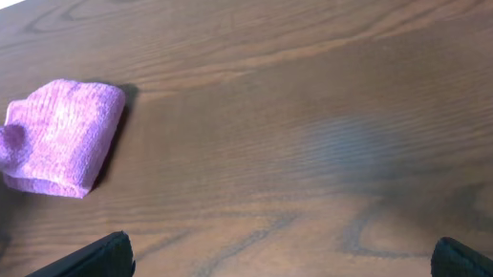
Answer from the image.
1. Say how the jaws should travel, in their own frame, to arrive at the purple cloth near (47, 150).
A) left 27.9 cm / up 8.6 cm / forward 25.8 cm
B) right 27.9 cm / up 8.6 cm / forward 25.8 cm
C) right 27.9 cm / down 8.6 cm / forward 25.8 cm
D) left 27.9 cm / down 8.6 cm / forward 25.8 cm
D
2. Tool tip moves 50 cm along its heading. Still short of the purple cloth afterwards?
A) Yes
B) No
B
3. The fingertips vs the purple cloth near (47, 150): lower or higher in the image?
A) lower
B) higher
A
